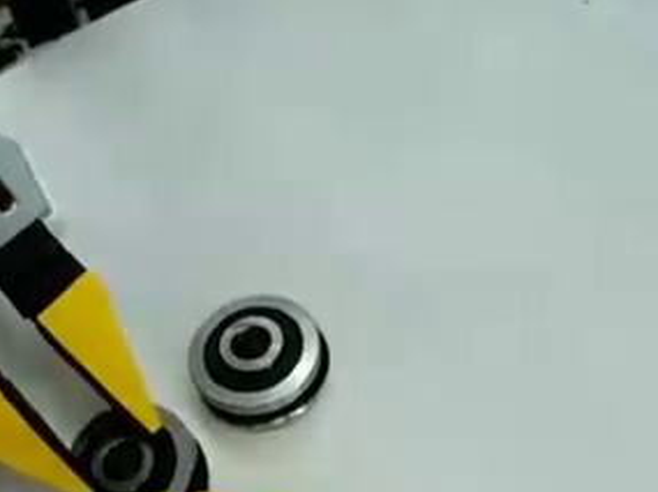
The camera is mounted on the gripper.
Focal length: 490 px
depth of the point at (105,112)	32 centimeters
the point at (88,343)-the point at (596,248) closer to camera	the point at (88,343)
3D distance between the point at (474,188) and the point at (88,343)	17 centimeters
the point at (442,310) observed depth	18 centimeters
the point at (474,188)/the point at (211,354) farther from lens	the point at (474,188)
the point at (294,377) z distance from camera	14 centimeters
